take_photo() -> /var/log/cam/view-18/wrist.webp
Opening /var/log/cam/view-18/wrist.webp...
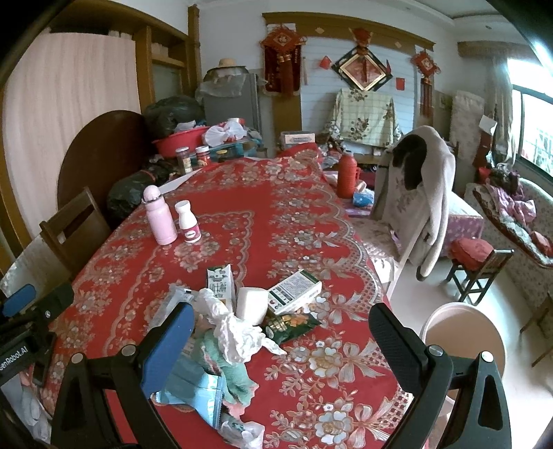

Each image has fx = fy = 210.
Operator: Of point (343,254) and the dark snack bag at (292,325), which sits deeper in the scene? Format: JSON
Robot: {"answer": "point (343,254)"}
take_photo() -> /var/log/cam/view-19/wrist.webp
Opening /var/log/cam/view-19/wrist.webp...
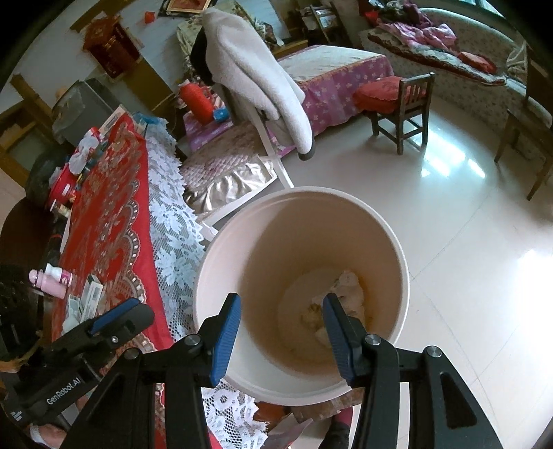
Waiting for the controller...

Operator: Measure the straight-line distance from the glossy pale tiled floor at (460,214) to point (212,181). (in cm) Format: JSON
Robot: {"answer_cm": 117.6}
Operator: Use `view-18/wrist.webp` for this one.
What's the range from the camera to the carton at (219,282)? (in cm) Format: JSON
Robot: {"answer_cm": 36.5}
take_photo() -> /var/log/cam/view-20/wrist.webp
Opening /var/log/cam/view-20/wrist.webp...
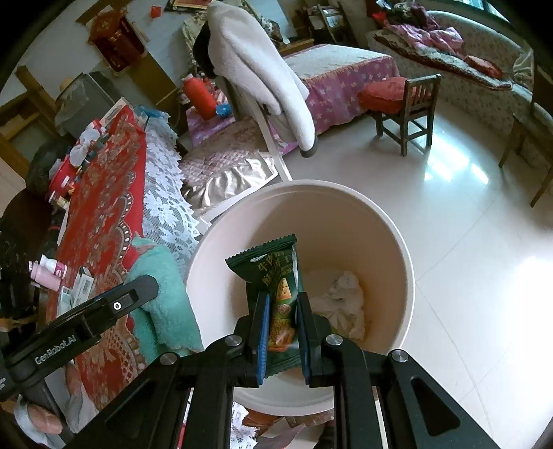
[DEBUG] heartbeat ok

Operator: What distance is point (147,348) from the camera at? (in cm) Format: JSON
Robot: {"answer_cm": 12.9}
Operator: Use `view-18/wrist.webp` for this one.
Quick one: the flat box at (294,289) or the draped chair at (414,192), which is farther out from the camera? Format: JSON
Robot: {"answer": "draped chair"}
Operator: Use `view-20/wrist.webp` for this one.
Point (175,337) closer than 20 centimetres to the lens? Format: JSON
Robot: {"answer": true}
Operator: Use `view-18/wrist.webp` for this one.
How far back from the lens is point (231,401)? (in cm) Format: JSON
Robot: {"answer_cm": 20.3}
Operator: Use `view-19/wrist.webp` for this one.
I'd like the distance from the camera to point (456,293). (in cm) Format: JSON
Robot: {"answer_cm": 66.7}
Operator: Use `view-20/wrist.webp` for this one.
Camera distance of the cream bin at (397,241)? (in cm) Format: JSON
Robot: {"answer_cm": 18.2}
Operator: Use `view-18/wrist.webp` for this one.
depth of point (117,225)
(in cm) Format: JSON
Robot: {"answer_cm": 90.4}
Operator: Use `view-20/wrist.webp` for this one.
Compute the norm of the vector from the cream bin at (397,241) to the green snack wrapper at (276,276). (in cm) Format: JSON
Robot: {"answer_cm": 13.0}
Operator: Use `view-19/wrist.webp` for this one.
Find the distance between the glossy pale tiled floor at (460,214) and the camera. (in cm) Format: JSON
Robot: {"answer_cm": 78.0}
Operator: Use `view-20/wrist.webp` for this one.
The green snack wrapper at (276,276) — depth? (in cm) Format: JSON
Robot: {"answer_cm": 12.4}
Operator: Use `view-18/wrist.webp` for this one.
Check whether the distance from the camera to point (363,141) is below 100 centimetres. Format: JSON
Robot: {"answer": false}
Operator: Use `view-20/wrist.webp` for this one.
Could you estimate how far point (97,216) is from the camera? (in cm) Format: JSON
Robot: {"answer_cm": 41.6}
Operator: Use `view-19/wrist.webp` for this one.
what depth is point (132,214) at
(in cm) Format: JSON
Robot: {"answer_cm": 36.2}
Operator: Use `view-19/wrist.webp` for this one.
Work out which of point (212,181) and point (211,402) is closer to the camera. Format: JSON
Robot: {"answer": "point (211,402)"}
